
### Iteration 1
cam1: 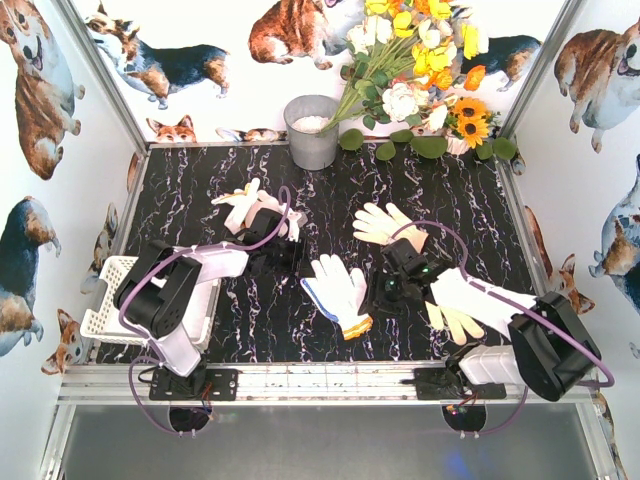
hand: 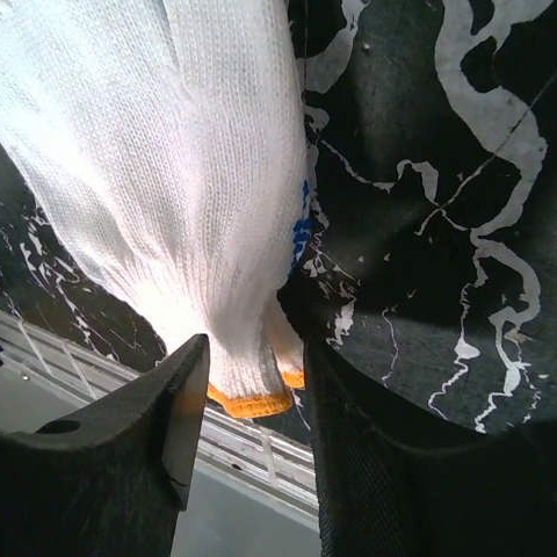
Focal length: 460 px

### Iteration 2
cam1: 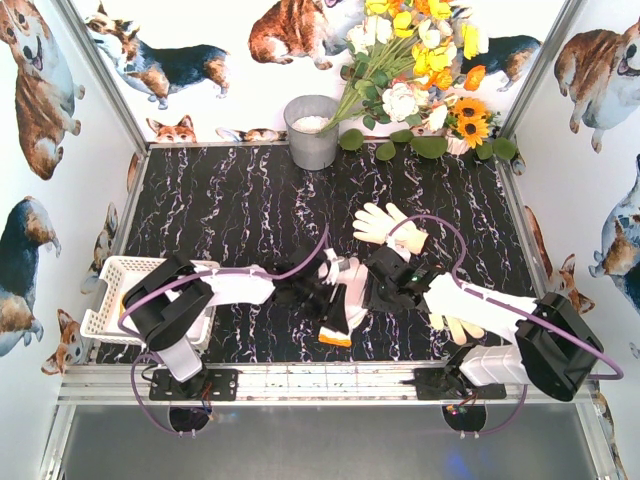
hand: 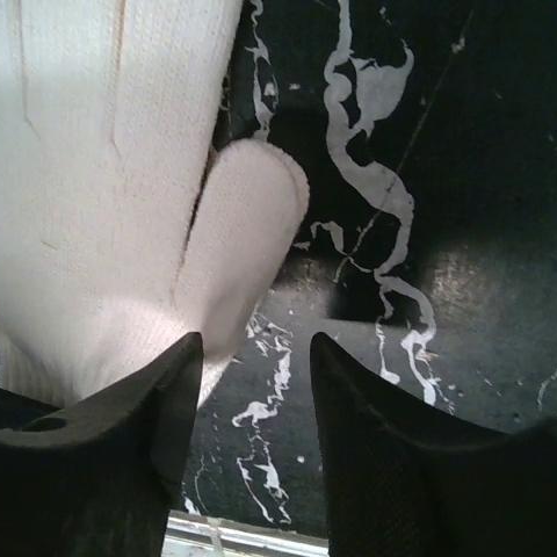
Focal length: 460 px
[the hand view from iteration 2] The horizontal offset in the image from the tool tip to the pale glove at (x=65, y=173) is 0.062 meters left.
